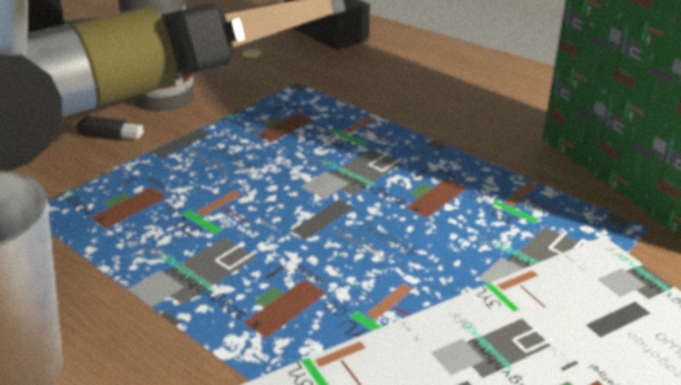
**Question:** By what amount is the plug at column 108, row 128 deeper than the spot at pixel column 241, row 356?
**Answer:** 20.3 cm.

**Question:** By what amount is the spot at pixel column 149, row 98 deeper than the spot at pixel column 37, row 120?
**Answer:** 20.8 cm.

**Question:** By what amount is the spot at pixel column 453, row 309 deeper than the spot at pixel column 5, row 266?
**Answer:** 12.4 cm.

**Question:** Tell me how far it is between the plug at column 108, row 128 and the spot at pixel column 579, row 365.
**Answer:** 43.2 cm.

